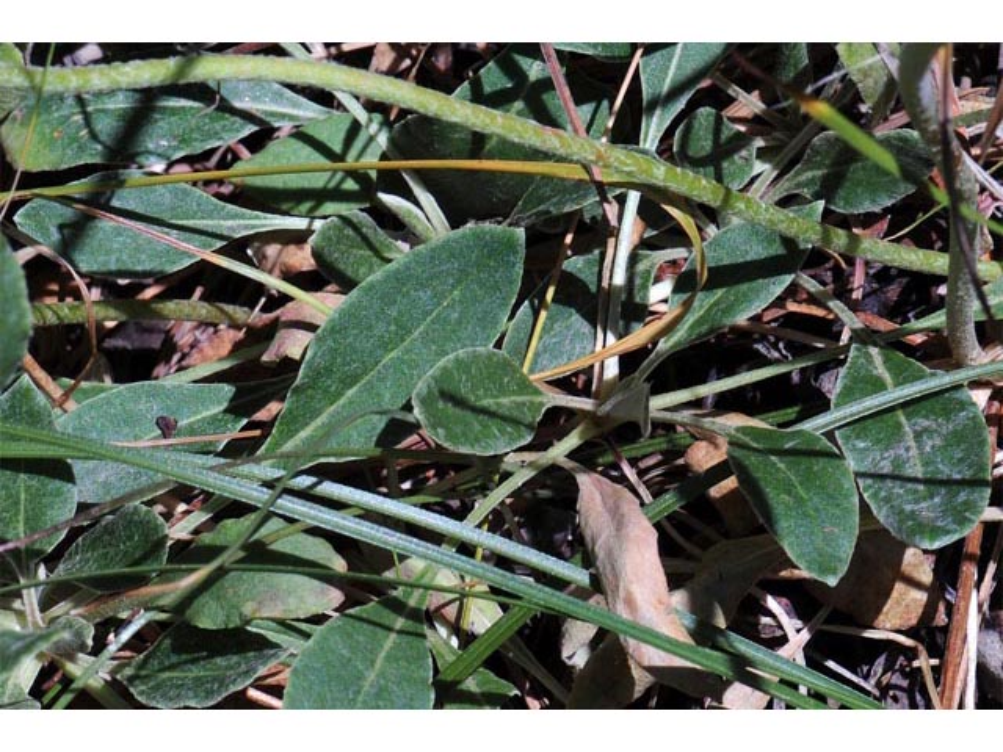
the brown bark piece @ x=886, y=586 depth	30.6 centimeters.
longest side of the green leaf @ x=149, y=213	5.4 centimeters.
the green leaf @ x=149, y=213 - width	1.9 centimeters.
the dry brown leaf @ x=633, y=578 max extent	4.2 centimeters.
required jaw opening for the thin green stalk @ x=955, y=188	0.4 centimeters.
the dry brown leaf @ x=633, y=578 observed depth	28.0 centimeters.
the green leaf @ x=149, y=213 depth value	32.3 centimeters.
